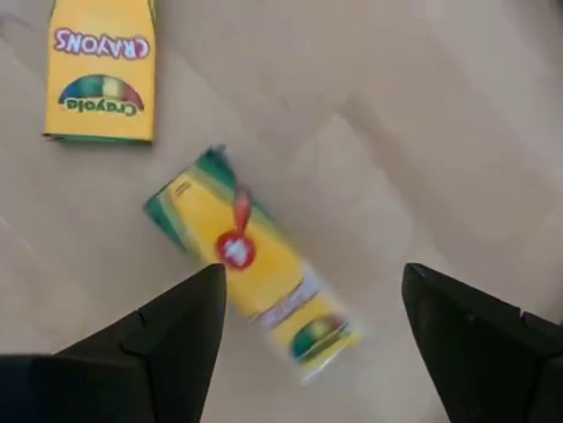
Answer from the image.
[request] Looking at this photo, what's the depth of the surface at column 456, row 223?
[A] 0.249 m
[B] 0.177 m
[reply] [B] 0.177 m
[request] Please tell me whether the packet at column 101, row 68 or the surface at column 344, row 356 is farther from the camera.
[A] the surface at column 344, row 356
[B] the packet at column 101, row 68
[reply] [A] the surface at column 344, row 356
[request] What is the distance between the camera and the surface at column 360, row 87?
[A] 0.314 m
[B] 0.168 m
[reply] [B] 0.168 m
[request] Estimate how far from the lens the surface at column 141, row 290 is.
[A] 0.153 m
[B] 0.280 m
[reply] [A] 0.153 m
